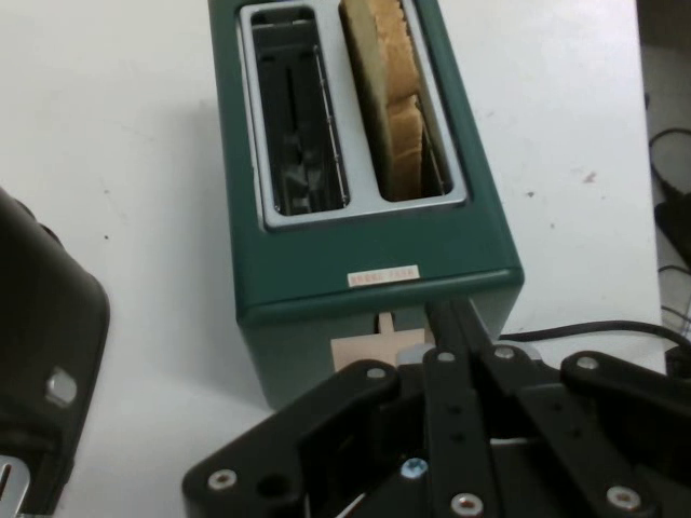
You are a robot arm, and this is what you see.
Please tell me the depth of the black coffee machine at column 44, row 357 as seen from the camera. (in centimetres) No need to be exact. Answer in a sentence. Seen from the camera, the black coffee machine at column 44, row 357 lies at a depth of 35 centimetres.
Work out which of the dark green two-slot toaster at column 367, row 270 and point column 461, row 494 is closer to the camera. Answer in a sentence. Comparing the dark green two-slot toaster at column 367, row 270 with point column 461, row 494, the nearer to the camera is point column 461, row 494.
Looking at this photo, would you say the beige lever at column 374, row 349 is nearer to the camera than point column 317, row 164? yep
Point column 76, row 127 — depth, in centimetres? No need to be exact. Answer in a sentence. The z-distance from the camera to point column 76, row 127 is 51 centimetres.
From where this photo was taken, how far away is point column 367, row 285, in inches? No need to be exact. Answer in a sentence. Relative to the camera, point column 367, row 285 sits at a depth of 11 inches.
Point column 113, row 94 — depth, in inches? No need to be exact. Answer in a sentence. Point column 113, row 94 has a depth from the camera of 21 inches.
